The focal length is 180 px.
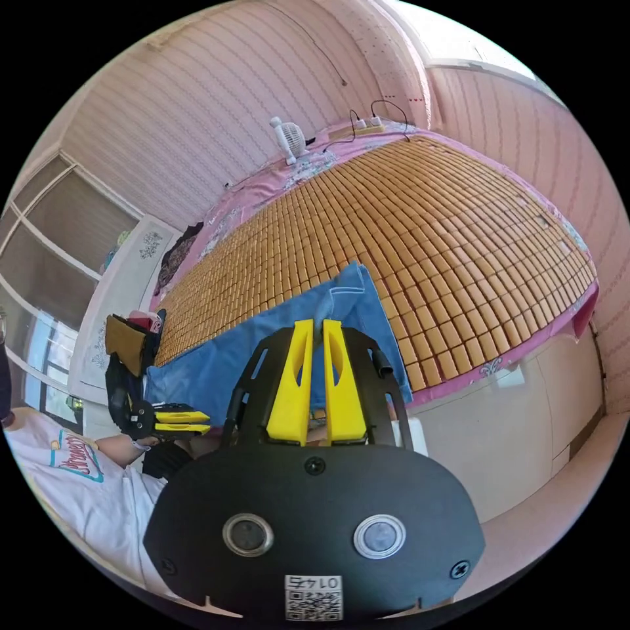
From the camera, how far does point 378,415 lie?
6.2 centimetres

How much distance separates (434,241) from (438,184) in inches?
9.82

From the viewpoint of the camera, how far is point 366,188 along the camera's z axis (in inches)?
19.45

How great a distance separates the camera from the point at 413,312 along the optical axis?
297 mm

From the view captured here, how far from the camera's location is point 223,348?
1.656 ft

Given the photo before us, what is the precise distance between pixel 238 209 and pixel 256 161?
997mm

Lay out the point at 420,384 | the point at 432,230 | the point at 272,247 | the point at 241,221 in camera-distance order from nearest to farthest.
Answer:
the point at 420,384 → the point at 432,230 → the point at 272,247 → the point at 241,221

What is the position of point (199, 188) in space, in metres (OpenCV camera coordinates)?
(-1.313, -1.487, 1.487)

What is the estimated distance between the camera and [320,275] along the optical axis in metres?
0.432

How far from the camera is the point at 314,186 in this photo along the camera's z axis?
654 millimetres

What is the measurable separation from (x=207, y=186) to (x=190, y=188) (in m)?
0.205

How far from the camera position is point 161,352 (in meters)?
0.799

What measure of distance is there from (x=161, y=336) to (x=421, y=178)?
144.6cm

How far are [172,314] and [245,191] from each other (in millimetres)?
1051

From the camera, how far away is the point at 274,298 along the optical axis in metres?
0.483

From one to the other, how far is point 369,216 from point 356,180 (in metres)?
0.240

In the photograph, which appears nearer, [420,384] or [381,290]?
[420,384]

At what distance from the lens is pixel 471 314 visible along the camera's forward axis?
0.240m

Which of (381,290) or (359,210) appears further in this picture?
(359,210)

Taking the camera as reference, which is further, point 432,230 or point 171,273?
point 171,273

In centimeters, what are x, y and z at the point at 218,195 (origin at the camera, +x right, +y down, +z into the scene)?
(-112.2, -142.9, 164.1)

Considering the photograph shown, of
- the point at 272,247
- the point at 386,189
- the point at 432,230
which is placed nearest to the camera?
the point at 432,230

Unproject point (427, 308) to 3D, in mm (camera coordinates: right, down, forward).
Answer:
(196, -22, 287)
